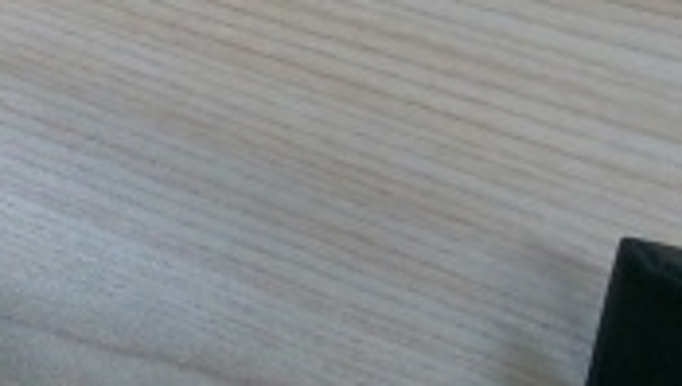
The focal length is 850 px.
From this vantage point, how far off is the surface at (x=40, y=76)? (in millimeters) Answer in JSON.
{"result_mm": 119}
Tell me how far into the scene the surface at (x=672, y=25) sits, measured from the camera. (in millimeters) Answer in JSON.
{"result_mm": 143}
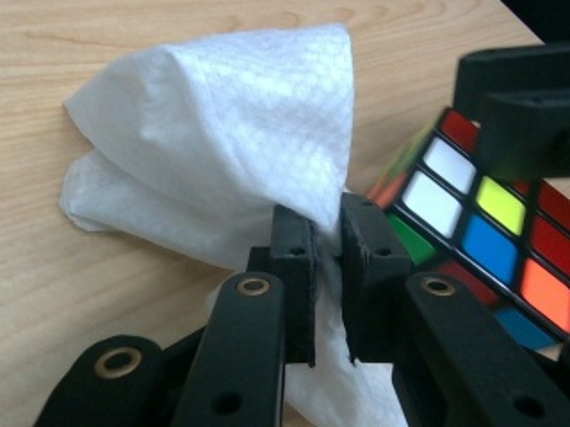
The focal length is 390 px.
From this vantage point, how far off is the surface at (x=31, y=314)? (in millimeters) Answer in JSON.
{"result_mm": 103}
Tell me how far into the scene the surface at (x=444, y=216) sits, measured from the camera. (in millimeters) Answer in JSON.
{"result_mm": 103}
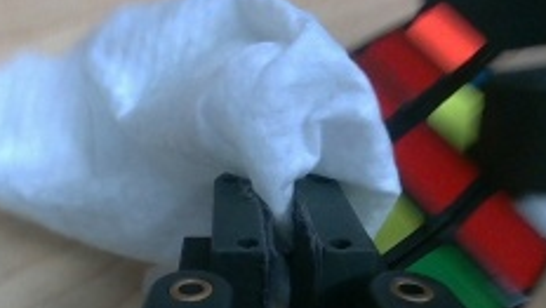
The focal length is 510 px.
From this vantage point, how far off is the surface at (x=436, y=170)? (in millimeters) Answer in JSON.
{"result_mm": 93}
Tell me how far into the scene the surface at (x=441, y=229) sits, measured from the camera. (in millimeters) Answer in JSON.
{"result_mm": 88}
